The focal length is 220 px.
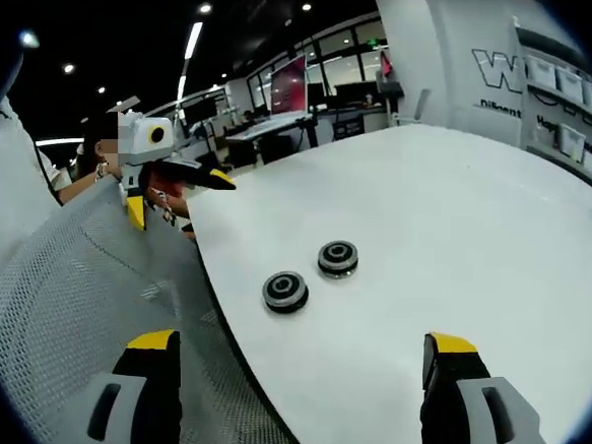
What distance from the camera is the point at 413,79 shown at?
56.33 inches

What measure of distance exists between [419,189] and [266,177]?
38.3 centimetres

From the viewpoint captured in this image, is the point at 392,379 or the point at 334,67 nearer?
the point at 392,379

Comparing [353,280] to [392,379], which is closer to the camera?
[392,379]

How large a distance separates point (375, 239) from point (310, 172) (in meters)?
0.306

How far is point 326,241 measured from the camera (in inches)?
10.71

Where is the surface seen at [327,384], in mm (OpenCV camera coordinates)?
(22, 120, 125)

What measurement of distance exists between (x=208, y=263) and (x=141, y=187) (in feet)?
0.498

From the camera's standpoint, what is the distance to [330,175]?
469 mm

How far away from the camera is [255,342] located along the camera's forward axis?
0.170m

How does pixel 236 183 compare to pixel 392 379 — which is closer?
pixel 392 379

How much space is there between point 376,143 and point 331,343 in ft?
2.159

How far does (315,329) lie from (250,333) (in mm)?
61

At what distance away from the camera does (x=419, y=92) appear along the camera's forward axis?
142.2 cm

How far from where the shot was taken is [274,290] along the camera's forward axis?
19.4cm

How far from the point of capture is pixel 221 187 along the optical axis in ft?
1.081

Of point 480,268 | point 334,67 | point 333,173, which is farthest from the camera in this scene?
point 334,67

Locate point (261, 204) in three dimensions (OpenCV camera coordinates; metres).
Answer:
(-0.067, -0.034, 0.413)

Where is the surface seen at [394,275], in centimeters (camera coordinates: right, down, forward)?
(10.0, 5.4, 19.7)

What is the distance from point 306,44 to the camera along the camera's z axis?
286.2 centimetres

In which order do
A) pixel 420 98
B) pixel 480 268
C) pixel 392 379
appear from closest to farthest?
pixel 392 379 → pixel 480 268 → pixel 420 98

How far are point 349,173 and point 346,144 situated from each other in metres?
0.296

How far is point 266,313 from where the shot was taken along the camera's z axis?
197 millimetres
